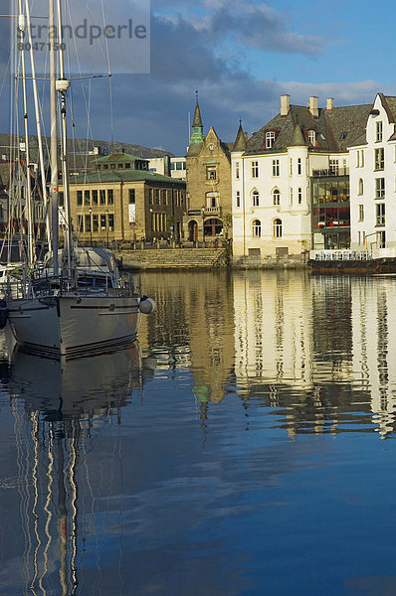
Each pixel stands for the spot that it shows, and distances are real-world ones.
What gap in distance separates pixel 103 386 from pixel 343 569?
617 inches

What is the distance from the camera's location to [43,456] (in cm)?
1791

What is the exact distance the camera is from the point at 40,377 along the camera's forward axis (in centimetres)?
2900

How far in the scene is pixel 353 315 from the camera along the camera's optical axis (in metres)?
49.1

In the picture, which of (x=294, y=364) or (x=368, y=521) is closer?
(x=368, y=521)

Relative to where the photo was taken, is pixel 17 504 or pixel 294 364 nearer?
pixel 17 504

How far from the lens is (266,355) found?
33.2 meters

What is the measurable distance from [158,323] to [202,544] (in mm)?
36006

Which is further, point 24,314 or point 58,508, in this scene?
point 24,314

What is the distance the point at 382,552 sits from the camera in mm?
12266

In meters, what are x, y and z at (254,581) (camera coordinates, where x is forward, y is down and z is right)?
(11.48, 3.43, 0.68)

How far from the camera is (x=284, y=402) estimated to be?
23.1 meters

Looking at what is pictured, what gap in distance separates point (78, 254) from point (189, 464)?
103 feet

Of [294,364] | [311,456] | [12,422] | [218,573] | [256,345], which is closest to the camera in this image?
[218,573]

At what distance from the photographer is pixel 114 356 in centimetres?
3419

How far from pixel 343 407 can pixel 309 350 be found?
12.0 metres

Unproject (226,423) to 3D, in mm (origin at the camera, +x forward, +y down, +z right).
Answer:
(20656, 2730, 615)

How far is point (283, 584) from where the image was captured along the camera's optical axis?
11.4 metres

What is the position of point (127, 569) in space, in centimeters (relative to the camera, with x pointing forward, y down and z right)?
(1191, 340, -88)

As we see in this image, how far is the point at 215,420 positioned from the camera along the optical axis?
2111cm

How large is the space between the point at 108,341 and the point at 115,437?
16.2 meters

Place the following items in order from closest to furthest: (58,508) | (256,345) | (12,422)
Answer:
(58,508), (12,422), (256,345)

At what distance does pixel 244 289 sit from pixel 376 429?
58614 millimetres
